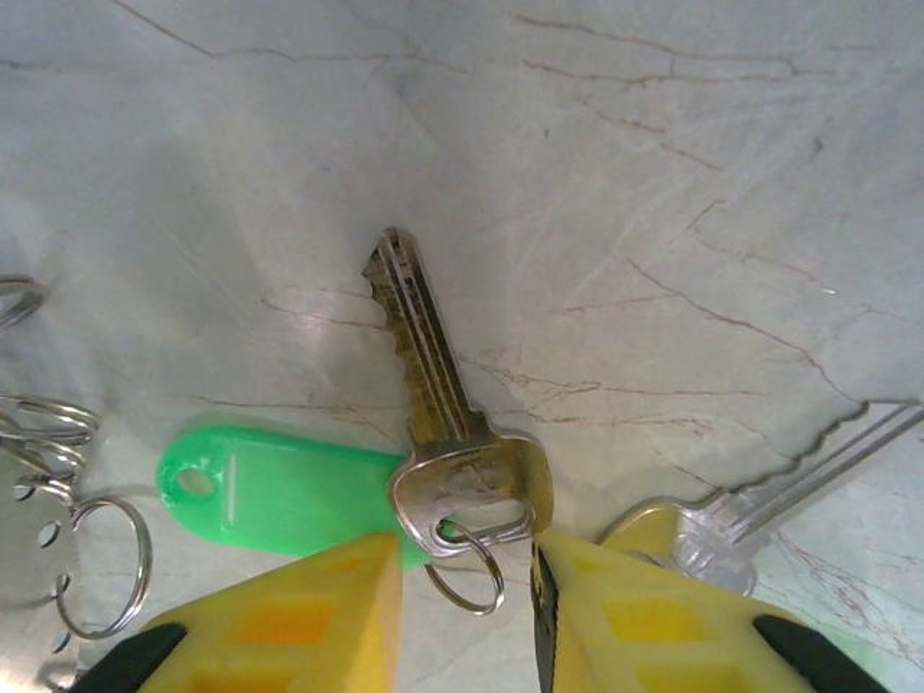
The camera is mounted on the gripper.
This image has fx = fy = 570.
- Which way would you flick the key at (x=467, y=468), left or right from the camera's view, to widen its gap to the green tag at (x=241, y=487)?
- right
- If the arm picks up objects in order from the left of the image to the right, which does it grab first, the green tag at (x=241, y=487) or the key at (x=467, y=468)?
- the green tag
